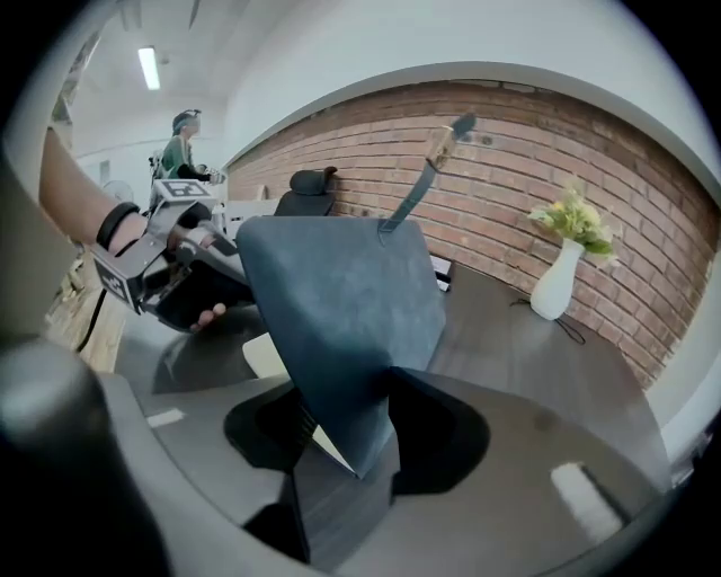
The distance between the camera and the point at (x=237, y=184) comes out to 2.21 meters.
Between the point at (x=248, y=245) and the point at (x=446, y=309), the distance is 0.31 meters.
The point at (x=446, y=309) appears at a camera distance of 0.28 meters.
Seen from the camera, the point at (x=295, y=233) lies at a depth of 0.08 meters.
